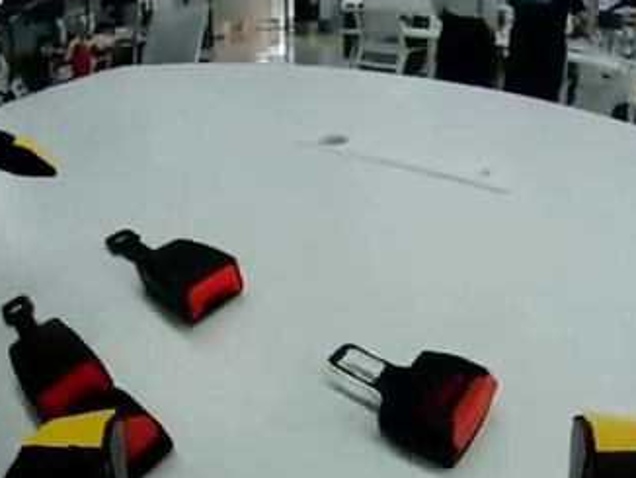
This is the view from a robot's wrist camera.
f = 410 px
Please determine how far apart the spot at pixel (129, 38) and the spot at pixel (400, 36) are. (Unit: centimetres) A rough figure will do.
Roughly 369 cm
In the actual world, the spot at pixel (291, 434) is how far from the spot at pixel (141, 307) in centimetres? A rough figure will do.
Roughly 16 cm
I wonder if the spot at pixel (276, 330) is further away from the camera than the spot at pixel (291, 434). (Y/N)
Y
